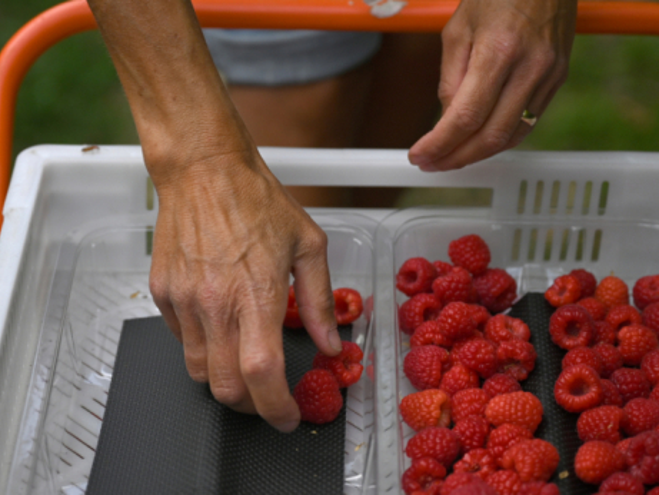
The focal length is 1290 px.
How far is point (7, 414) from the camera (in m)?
0.531
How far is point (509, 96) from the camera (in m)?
0.562
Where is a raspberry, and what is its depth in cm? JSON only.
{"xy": [515, 409], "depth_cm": 53.5}
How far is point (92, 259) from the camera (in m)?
0.615
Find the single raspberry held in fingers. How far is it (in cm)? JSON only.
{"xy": [318, 397], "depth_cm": 53.7}
